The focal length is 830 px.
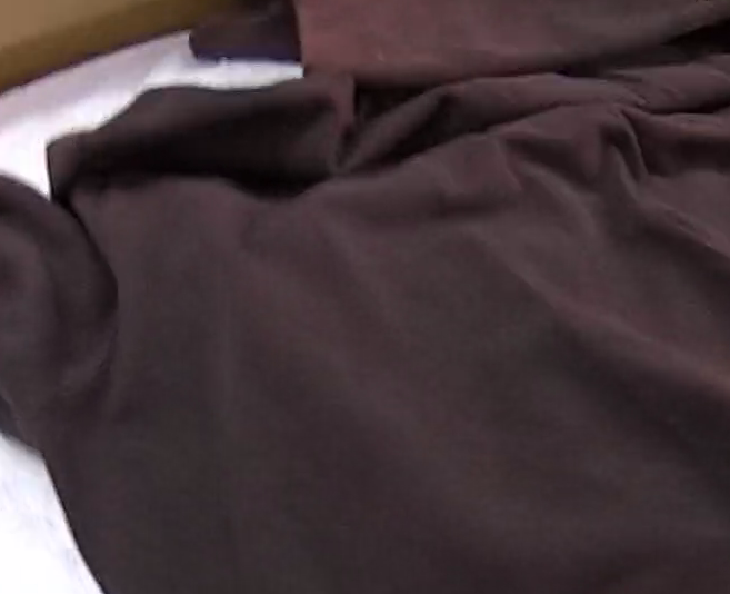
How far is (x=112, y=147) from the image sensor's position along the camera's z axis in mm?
228

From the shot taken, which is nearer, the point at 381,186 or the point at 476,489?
the point at 476,489

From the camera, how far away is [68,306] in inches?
8.38

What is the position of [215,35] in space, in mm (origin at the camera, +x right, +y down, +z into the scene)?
(-60, -104, 312)

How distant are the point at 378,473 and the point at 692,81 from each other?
15.8cm

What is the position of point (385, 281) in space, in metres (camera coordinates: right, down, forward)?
(0.005, -0.004, 0.194)

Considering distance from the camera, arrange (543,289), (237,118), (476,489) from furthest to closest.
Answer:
(237,118) → (543,289) → (476,489)

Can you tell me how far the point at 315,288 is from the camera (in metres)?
0.20

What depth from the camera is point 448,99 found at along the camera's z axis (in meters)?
0.23

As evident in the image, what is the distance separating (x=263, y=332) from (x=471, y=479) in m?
0.06

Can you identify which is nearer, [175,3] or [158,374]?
[158,374]

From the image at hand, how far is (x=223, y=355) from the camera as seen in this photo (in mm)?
190

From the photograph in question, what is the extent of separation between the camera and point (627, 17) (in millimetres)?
255

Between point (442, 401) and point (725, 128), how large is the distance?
0.12 metres

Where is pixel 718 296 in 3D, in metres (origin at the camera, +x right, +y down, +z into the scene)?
(0.084, -0.002, 0.186)

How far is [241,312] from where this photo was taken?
196mm

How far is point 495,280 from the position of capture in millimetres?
189

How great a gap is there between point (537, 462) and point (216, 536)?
0.07m

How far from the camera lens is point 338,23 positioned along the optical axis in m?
0.25

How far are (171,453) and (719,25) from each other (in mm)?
222

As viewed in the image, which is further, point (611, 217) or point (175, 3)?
point (175, 3)

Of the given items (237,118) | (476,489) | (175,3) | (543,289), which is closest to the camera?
(476,489)
